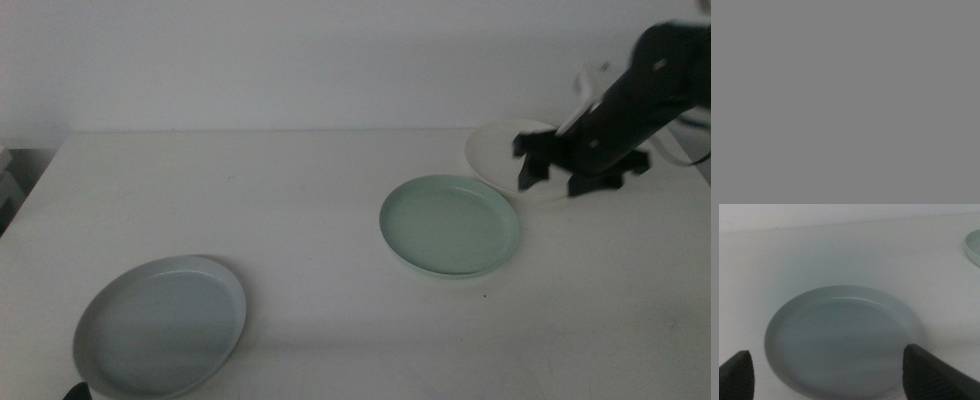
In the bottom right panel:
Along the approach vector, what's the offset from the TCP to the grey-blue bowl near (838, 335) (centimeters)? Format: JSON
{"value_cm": 17.7}
